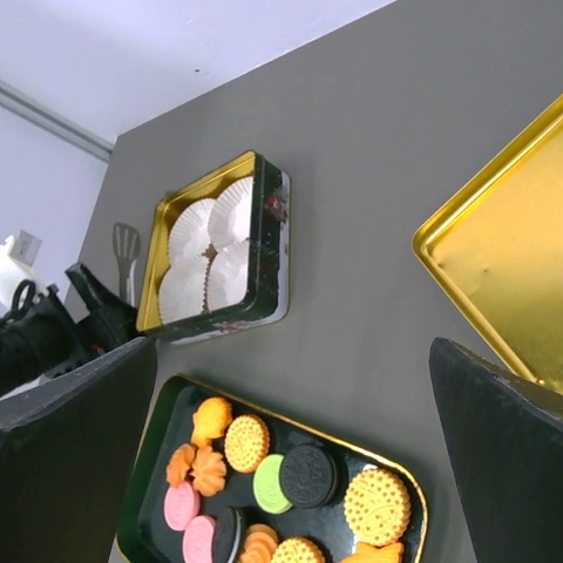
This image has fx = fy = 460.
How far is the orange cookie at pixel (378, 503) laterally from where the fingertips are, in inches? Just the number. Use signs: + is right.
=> 2.1
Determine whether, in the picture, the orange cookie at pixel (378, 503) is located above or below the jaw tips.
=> below
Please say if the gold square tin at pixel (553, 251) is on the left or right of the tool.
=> right
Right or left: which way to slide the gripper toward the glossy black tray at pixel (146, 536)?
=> left
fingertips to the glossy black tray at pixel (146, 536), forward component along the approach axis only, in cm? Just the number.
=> 2.1
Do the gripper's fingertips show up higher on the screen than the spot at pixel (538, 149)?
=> no
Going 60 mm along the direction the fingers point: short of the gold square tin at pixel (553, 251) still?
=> yes
